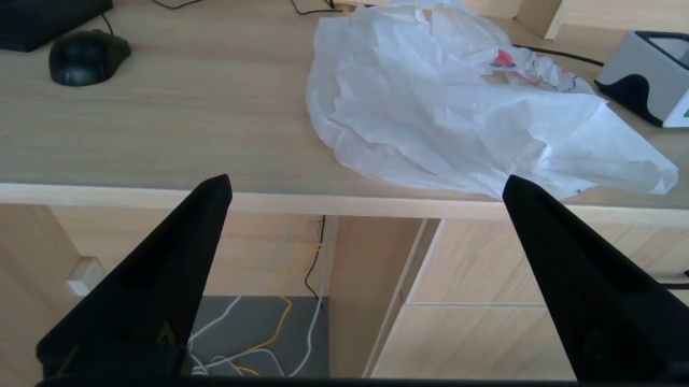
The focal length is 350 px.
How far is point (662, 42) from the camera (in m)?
0.419
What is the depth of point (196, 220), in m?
0.100
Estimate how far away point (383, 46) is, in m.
0.362
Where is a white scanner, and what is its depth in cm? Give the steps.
Position in the image: (646, 70)
Endpoints: (641, 31), (641, 117)
Apparent span = 117 − 31 = 86 px
Physical span ≈ 10.6 cm
Depth = focal length × physical span / apparent span = 350 × 10.6 / 86 = 43.1 cm
